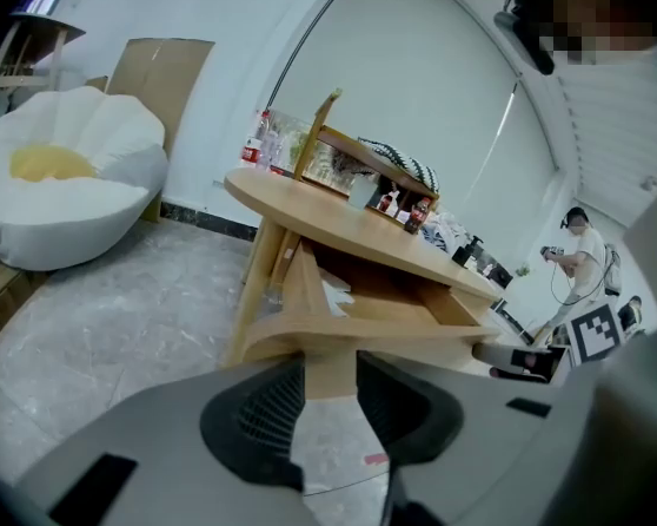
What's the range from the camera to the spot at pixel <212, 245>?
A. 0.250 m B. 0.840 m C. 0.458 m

B

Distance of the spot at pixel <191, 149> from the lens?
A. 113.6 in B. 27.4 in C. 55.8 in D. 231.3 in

B

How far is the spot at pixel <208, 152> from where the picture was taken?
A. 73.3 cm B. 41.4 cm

A

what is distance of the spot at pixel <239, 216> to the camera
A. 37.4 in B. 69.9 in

A

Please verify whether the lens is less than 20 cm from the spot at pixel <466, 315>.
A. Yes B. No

B

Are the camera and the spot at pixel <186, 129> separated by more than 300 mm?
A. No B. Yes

B

